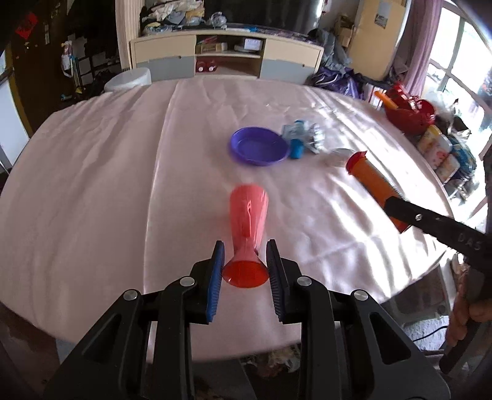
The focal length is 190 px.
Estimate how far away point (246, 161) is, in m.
0.230
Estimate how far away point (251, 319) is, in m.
0.131
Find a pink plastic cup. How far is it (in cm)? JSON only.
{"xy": [245, 270], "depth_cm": 10.3}
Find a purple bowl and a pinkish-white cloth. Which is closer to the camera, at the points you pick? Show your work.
Purple bowl: at (257, 146), depth ≈ 25.4 cm
Pinkish-white cloth: at (115, 198), depth ≈ 17.7 cm
Compare the depths: 17.7 < 25.4
Closer to the camera: pinkish-white cloth
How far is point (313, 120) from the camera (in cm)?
33.4
